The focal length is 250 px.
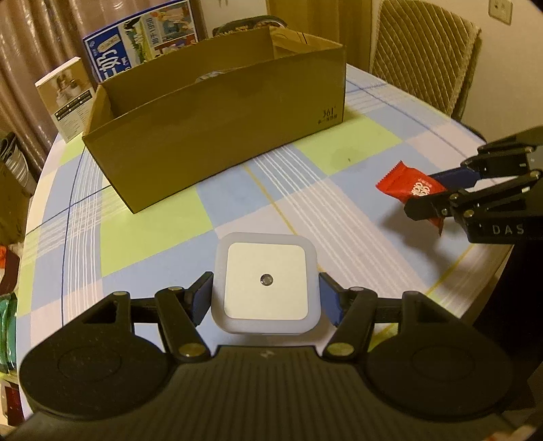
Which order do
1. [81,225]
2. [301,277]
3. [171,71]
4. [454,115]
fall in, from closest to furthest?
[301,277], [81,225], [171,71], [454,115]

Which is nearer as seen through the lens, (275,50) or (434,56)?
(275,50)

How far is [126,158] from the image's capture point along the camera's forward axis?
0.233 m

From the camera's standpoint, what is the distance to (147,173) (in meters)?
0.259

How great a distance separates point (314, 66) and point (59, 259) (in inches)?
16.32

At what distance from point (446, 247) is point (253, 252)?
0.650ft

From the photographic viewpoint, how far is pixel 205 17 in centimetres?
105.1

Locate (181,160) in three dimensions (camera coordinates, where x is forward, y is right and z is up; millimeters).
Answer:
(270, -97, 62)

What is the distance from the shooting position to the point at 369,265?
21.0cm

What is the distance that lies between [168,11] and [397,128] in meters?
0.558

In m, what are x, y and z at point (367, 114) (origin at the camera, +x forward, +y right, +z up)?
(0.369, 0.166, 0.167)

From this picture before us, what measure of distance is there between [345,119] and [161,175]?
28.1 centimetres

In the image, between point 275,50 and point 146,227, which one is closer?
point 146,227

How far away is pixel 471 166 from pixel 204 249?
251 millimetres

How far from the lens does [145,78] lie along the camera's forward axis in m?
0.341

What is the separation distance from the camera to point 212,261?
23.4 centimetres

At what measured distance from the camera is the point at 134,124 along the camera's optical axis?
212mm

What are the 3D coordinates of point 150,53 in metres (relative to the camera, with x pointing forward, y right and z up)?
(0.472, -0.284, 0.394)

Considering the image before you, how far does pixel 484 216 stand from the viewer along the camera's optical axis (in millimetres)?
101

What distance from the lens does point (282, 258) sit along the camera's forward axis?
0.144m

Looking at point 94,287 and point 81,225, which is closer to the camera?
point 94,287

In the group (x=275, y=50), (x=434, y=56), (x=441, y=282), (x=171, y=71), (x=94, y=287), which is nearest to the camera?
(x=441, y=282)

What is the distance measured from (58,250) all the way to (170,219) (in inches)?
7.47
